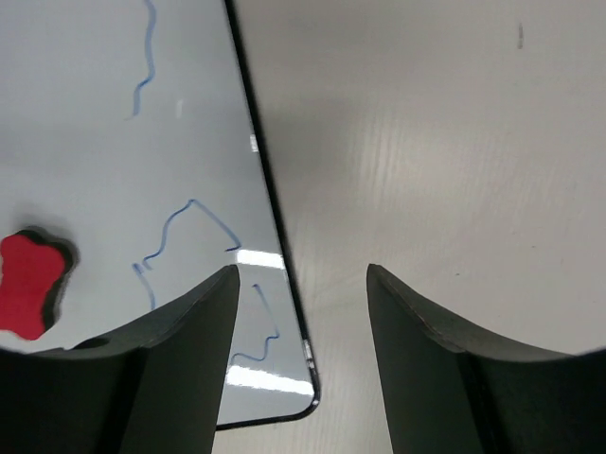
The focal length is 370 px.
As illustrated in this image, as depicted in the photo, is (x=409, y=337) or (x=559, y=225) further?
(x=559, y=225)

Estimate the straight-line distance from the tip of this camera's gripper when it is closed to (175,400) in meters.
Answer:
0.08

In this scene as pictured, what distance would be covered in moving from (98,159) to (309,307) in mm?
162

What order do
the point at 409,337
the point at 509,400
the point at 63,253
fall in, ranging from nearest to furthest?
the point at 509,400, the point at 409,337, the point at 63,253

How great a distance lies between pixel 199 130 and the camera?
8.50 inches

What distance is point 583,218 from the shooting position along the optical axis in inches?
9.08

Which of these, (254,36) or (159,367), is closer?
(159,367)

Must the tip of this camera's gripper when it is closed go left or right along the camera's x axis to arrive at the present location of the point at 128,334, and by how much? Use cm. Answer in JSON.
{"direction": "left", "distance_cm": 3.7}

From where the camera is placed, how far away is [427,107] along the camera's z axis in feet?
0.69

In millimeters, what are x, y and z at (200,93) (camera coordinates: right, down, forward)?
(-59, -79, 210)

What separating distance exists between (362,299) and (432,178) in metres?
0.09

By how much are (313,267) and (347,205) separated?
0.150 ft

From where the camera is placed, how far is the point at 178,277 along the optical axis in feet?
0.80

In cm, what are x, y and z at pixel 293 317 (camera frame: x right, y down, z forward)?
(-0.7, 5.8, 25.1)

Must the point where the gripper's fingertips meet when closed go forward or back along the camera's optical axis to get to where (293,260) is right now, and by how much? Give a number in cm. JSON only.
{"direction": "forward", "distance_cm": 9.0}

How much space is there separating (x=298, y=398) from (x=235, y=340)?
6.6cm

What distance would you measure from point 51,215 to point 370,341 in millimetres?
226

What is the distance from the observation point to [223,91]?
209 mm

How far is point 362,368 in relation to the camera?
26.3 centimetres

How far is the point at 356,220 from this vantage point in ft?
0.76

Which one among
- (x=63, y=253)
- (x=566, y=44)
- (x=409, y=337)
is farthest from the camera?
(x=63, y=253)

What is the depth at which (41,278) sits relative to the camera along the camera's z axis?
0.22m

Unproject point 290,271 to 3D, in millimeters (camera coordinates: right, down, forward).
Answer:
(-9, 26, 242)

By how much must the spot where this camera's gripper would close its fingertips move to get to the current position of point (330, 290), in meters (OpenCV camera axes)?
(0.019, 0.021, 0.096)

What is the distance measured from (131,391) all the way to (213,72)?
189 mm

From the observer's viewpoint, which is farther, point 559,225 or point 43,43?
point 559,225

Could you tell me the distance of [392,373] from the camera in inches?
4.27
